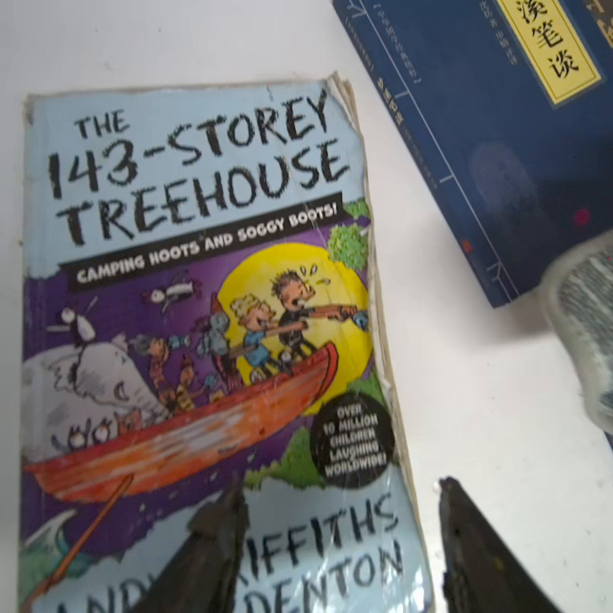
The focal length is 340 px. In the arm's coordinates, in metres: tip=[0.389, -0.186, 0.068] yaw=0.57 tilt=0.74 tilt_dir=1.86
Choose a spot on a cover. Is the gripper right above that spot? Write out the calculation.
Cover: pixel (205, 341)
Where the gripper would land: (317, 469)
Gap right in the image ≈ -0.043 m
Gap up in the image ≈ 0.043 m
Image right, in the arm's axes = (cos(yaw), sin(yaw)) = (cos(0.57), sin(0.57)) = (0.842, 0.540)
Image up, in the arm's axes = (-sin(yaw), cos(yaw)) = (-0.540, 0.842)
Move = gap right × image right + gap up × image up = -0.043 × (0.842, 0.540) + 0.043 × (-0.540, 0.842) = (-0.059, 0.013) m
Target = tip + move = (0.389, -0.186) + (-0.059, 0.013) = (0.330, -0.173) m
Length of the move = √((-0.059)² + 0.013²) = 0.060 m
Lined up (within 0.02 m)? 0.060 ≥ 0.02, so no
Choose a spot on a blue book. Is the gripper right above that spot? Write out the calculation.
Blue book: pixel (529, 131)
Where the gripper would land: (317, 469)
Gap right in the image ≈ 0.115 m
Gap up in the image ≈ 0.153 m
Image right, in the arm's axes = (cos(yaw), sin(yaw)) = (cos(0.57), sin(0.57)) = (0.842, 0.540)
Image up, in the arm's axes = (-sin(yaw), cos(yaw)) = (-0.540, 0.842)
Move = gap right × image right + gap up × image up = 0.115 × (0.842, 0.540) + 0.153 × (-0.540, 0.842) = (0.014, 0.191) m
Target = tip + move = (0.389, -0.186) + (0.014, 0.191) = (0.403, 0.005) m
Length of the move = √(0.014² + 0.191²) = 0.192 m
Lined up (within 0.02 m)? 0.192 ≥ 0.02, so no
